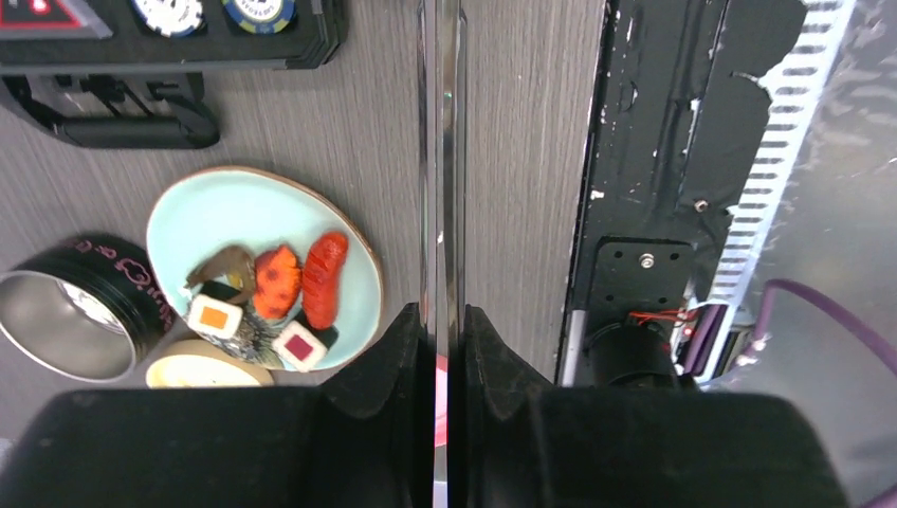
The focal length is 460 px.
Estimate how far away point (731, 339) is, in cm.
37.5
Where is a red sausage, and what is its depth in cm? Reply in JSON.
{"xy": [325, 261], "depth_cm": 34.2}
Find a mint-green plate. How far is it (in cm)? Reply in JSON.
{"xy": [232, 205], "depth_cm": 34.7}
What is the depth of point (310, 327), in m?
0.384
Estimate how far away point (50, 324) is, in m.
0.405
